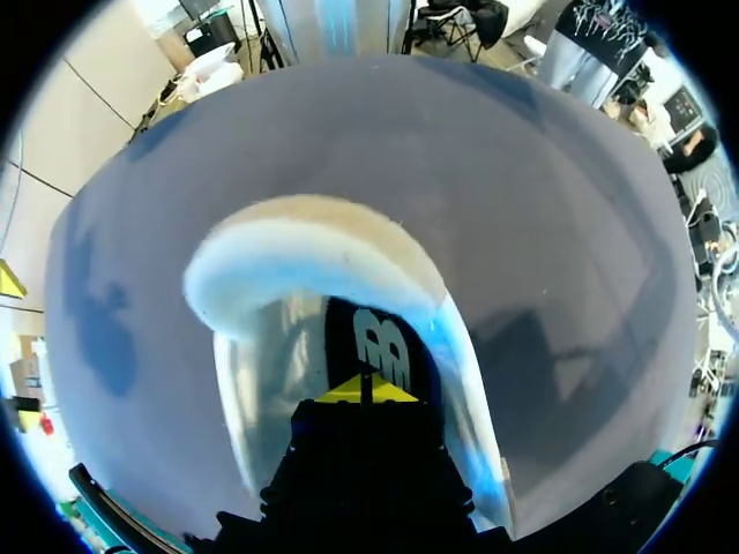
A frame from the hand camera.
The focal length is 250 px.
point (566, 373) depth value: 0.139 metres
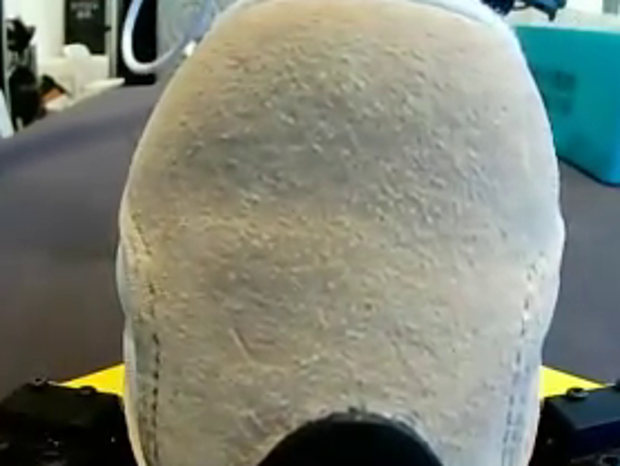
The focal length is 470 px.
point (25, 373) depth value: 0.152 metres
